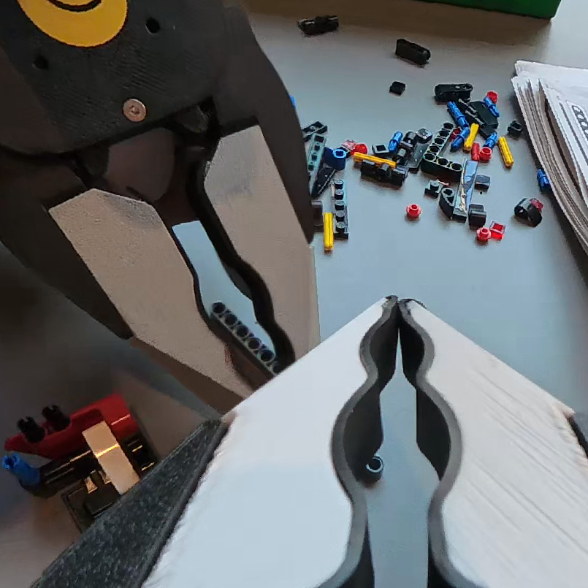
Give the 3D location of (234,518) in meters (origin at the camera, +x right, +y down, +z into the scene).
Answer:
(-0.007, 0.030, 0.078)

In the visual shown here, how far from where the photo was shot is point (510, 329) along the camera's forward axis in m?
0.261

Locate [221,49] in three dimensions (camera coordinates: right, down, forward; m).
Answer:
(-0.017, -0.069, 0.187)

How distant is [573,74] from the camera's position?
39.0 cm

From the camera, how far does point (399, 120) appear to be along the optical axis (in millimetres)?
363

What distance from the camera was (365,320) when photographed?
4.87 inches

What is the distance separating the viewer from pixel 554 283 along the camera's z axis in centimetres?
27.8

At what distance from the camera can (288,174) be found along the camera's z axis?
0.660 feet

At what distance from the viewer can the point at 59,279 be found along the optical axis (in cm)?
18.0

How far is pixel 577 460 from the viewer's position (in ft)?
0.258

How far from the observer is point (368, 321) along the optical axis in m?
0.124
